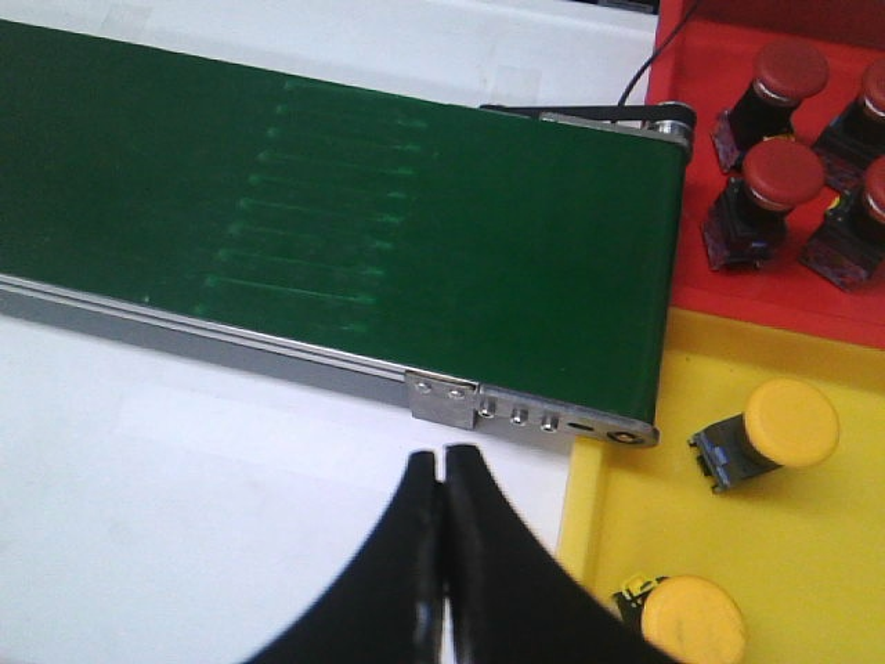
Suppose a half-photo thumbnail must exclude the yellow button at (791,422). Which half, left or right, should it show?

Left

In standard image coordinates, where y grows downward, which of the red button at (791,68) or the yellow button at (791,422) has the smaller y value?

The red button

